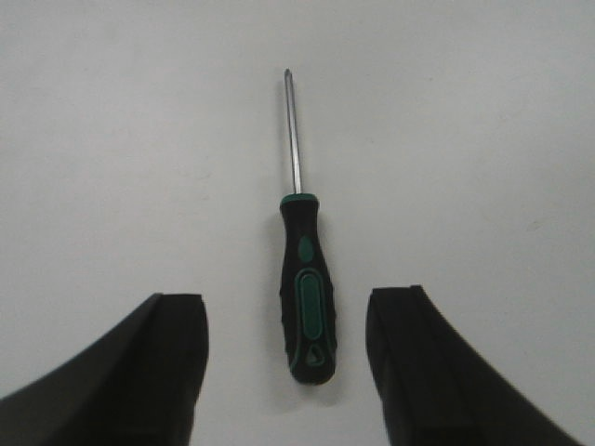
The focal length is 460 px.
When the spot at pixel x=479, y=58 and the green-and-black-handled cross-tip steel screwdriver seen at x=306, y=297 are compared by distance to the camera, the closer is the green-and-black-handled cross-tip steel screwdriver seen at x=306, y=297.
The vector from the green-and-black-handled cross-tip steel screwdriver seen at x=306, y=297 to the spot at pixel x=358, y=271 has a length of 6 centimeters.
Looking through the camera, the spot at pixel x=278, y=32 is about 36 centimeters away.
